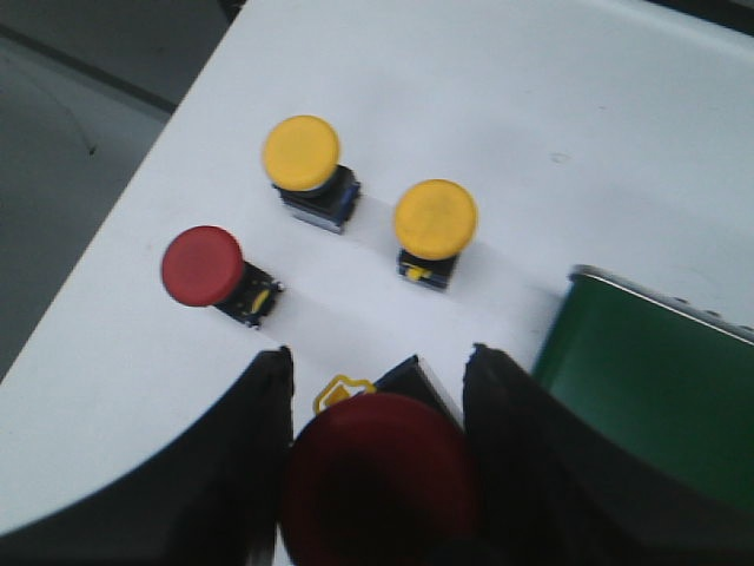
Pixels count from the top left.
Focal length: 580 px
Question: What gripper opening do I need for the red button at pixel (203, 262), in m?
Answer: The span of the red button at pixel (203, 262) from edge to edge is 0.038 m.

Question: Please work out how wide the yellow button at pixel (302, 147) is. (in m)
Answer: Edge to edge, the yellow button at pixel (302, 147) spans 0.036 m.

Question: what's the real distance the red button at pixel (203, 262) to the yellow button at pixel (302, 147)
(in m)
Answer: The yellow button at pixel (302, 147) lies at a distance from the red button at pixel (203, 262) of about 0.071 m.

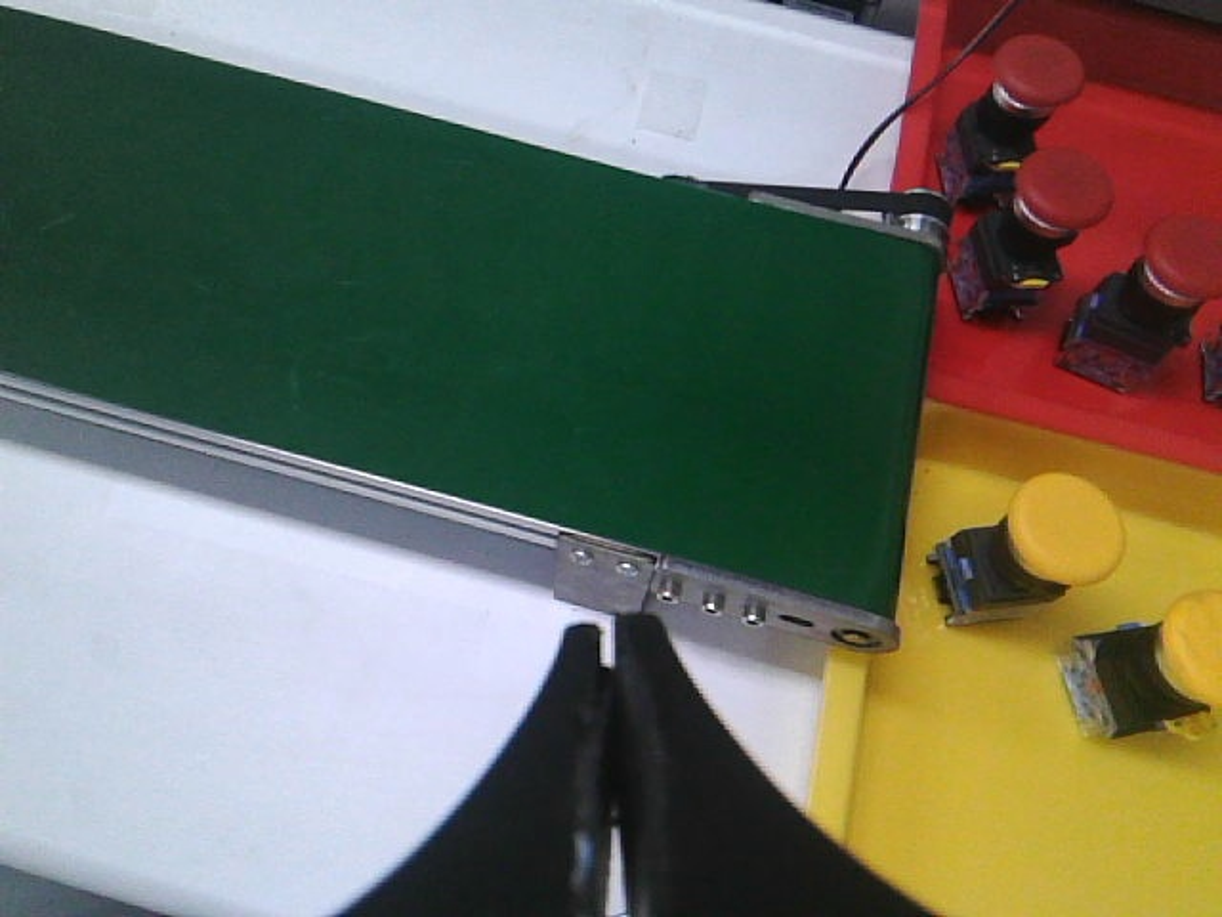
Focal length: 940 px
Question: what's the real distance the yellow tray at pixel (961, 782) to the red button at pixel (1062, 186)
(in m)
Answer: The red button at pixel (1062, 186) lies at a distance from the yellow tray at pixel (961, 782) of about 0.228 m.

